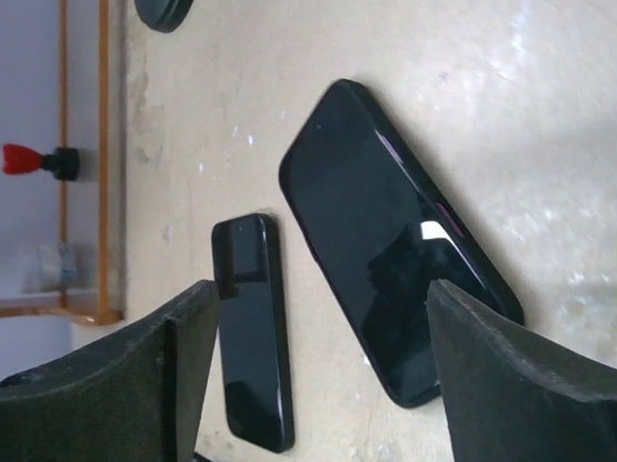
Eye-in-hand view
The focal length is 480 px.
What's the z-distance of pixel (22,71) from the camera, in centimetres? 66.8
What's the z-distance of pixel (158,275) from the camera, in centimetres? 44.6
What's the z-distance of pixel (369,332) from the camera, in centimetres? 22.4
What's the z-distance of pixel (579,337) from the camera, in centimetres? 16.1
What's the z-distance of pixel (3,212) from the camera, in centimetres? 65.0
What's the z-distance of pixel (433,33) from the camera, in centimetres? 21.0
